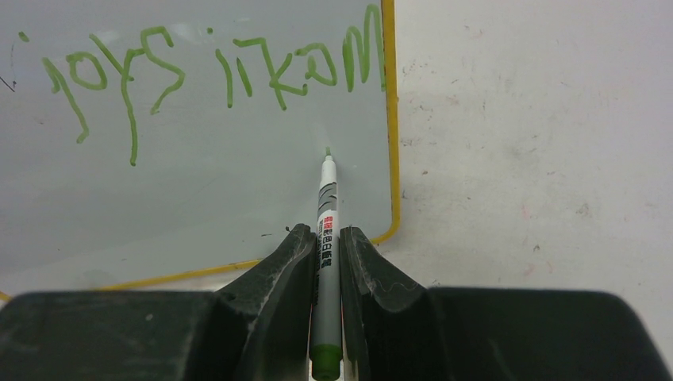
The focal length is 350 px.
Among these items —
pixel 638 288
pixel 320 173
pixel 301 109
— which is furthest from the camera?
pixel 638 288

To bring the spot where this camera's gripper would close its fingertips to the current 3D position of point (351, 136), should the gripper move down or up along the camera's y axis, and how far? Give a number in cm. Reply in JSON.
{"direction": "up", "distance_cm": 5.0}

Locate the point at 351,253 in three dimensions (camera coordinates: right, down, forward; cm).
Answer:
(0.5, 1.9, 10.4)

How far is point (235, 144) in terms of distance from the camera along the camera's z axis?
0.648 ft

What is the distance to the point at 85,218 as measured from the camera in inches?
8.67

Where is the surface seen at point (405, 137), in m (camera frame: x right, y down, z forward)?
(0.067, -0.050, 0.324)

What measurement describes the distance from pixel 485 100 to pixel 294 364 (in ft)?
1.103

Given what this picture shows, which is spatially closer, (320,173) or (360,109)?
(360,109)

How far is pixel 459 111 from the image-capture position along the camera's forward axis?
1.091 feet

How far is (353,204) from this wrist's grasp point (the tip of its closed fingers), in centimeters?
8.6

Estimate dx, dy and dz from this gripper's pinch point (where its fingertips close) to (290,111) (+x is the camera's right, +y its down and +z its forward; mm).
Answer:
(-21, -61, 38)

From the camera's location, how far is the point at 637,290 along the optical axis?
24.9 cm

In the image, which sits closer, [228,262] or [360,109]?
[360,109]

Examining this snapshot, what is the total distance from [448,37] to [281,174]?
280 millimetres

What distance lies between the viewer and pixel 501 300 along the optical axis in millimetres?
32

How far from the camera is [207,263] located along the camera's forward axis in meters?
0.257

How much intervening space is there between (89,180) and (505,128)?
1.088 feet

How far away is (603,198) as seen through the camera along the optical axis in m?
0.282

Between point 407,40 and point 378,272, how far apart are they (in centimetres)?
35.5

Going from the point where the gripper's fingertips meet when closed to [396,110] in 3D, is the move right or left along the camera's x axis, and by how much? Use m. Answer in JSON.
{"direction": "right", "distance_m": 0.038}

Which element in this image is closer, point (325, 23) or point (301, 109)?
point (325, 23)

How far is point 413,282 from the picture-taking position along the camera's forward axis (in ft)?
0.276

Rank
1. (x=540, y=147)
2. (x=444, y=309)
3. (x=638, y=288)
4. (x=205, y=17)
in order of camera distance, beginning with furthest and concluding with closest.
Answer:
1. (x=540, y=147)
2. (x=638, y=288)
3. (x=205, y=17)
4. (x=444, y=309)

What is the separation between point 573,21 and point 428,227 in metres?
0.303

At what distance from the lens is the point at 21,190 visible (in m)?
0.203

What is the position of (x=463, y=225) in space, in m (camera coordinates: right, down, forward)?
(0.105, 0.028, 0.281)

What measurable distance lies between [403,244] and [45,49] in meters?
0.250
